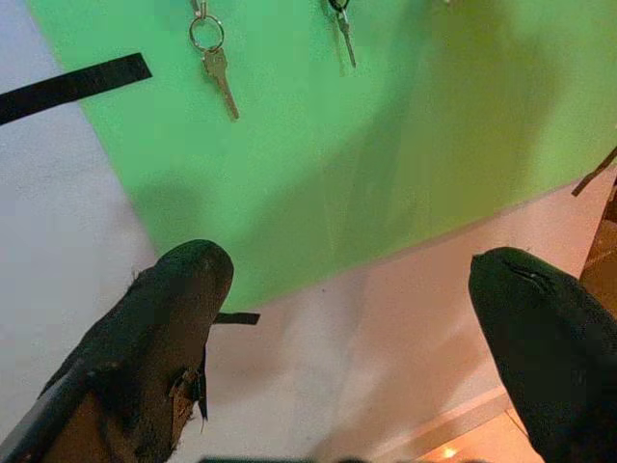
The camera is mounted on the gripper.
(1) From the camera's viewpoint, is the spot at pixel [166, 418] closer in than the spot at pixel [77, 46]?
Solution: Yep
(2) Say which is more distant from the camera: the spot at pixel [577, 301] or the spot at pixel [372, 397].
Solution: The spot at pixel [372, 397]
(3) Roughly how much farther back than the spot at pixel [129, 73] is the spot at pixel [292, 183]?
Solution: About 9.7 cm
